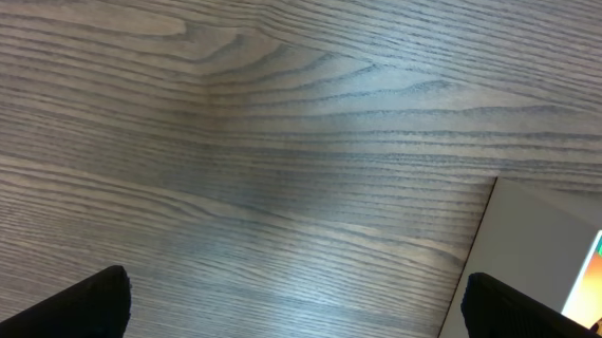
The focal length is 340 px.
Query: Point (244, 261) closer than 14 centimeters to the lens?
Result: No
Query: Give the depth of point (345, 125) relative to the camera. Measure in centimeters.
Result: Approximately 24.7 centimeters
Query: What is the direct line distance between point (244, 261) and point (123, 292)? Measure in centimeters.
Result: Approximately 18.6 centimeters
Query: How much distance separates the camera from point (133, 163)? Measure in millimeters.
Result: Approximately 255 millimeters
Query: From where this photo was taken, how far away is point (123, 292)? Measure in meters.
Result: Approximately 0.092 meters
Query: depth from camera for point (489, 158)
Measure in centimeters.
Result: Approximately 25.2 centimeters
